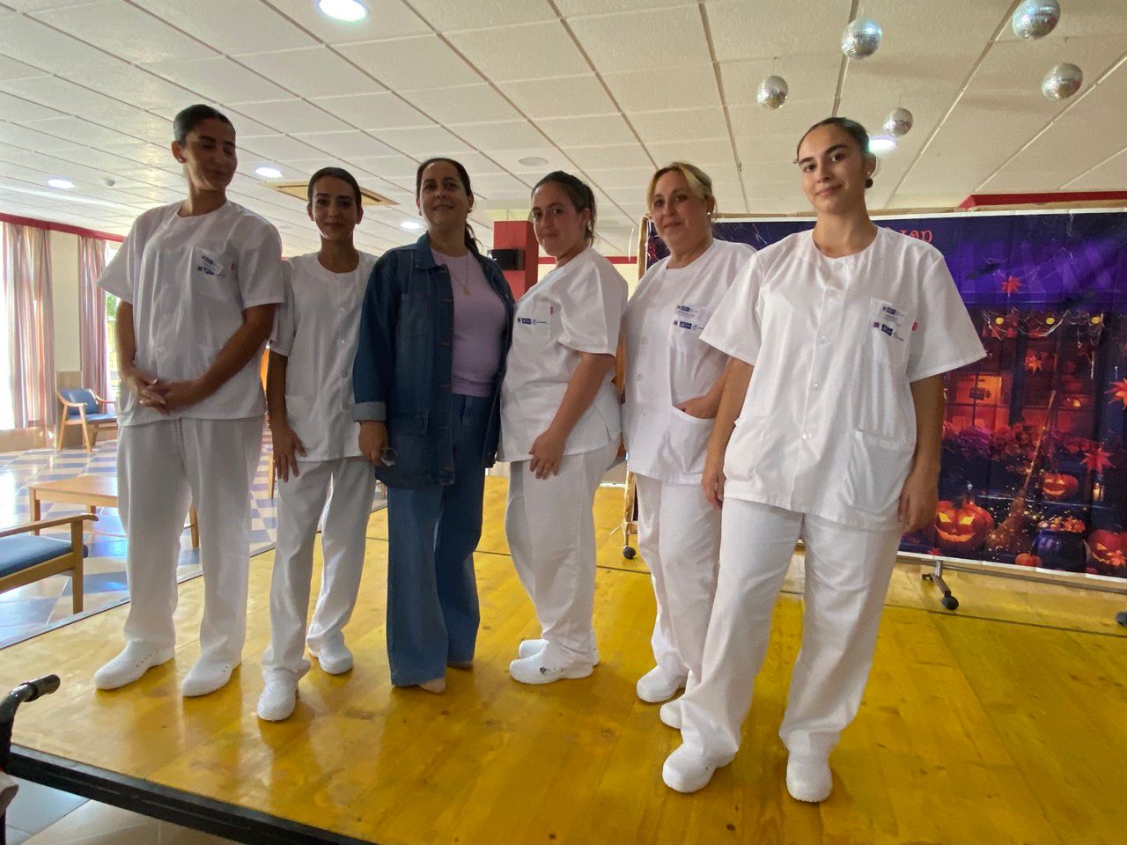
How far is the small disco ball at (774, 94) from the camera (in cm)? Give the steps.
Endpoints: (772, 74), (772, 110)
True size ≈ 20.4 cm
Apparent size = 110 - 74 = 36 px
Focal length ≈ 680 px
Depth = focal length * true size / apparent size = 680 * 20.4 / 36 = 385.3 cm
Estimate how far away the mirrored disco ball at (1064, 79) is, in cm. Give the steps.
Endpoints: (1042, 81), (1082, 81)
True size ≈ 21.6 cm
Apparent size = 1082 - 1042 = 40 px
Depth = focal length * true size / apparent size = 680 * 21.6 / 40 = 367.2 cm
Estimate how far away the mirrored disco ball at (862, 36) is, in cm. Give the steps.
Endpoints: (841, 38), (882, 38)
True size ≈ 18.5 cm
Apparent size = 882 - 841 = 41 px
Depth = focal length * true size / apparent size = 680 * 18.5 / 41 = 306.8 cm
